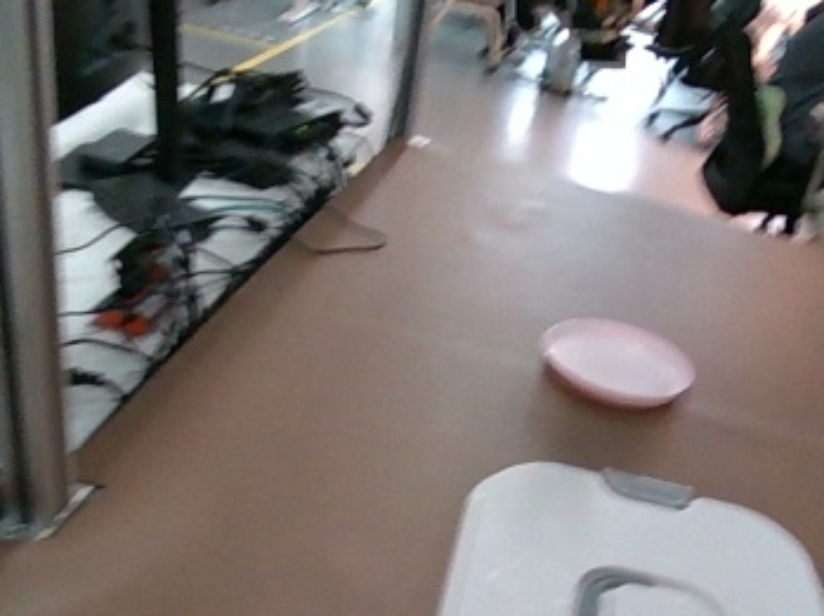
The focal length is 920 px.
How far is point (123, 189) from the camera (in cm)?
113.6
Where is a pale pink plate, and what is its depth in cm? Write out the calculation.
Position in the image: (622, 367)
Edge pixels: (541, 338), (687, 386)
Size in pixels = √((687 − 541)² + (386 − 338)²) = 154 px
True size ≈ 18.0 cm
Distance from the camera = focal length × true size ÷ size in pixels = 920 × 18.0 ÷ 154 = 107.5 cm
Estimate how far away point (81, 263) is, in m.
1.014
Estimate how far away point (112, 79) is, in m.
1.162
